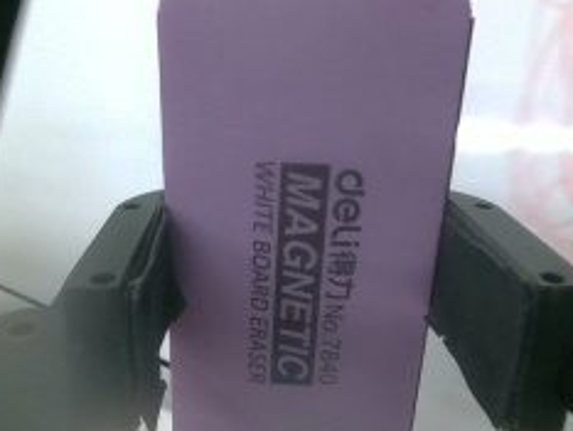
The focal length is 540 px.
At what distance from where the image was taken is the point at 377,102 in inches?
3.32

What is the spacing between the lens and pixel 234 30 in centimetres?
8.1

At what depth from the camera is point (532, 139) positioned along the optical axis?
7.06 inches

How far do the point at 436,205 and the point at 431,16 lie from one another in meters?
0.030

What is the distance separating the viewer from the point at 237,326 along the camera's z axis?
0.094 meters

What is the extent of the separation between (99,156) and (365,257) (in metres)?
0.223

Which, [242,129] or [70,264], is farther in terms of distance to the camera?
[70,264]

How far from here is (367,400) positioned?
0.318 ft

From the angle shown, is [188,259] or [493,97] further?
[493,97]

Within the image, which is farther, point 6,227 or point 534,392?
point 6,227

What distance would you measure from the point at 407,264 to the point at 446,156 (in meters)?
0.019

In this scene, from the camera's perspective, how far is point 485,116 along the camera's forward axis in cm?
18.8

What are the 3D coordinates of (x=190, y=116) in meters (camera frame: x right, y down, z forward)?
(-0.016, -0.016, 0.085)

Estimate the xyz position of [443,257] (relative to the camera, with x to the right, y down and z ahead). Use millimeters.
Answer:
(26, 7, 91)

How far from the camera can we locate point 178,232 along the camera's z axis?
9.0cm

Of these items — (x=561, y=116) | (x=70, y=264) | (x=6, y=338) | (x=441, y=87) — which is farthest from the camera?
(x=70, y=264)

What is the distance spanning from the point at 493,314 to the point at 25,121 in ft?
1.040

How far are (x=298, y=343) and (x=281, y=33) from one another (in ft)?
0.172

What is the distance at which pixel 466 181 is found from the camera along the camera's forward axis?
187mm

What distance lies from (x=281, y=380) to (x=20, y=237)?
0.260m

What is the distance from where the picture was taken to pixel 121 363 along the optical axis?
0.231 ft

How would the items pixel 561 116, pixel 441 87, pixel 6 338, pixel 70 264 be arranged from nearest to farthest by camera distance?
pixel 6 338, pixel 441 87, pixel 561 116, pixel 70 264

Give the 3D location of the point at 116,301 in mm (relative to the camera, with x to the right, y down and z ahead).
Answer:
(-22, 11, 68)
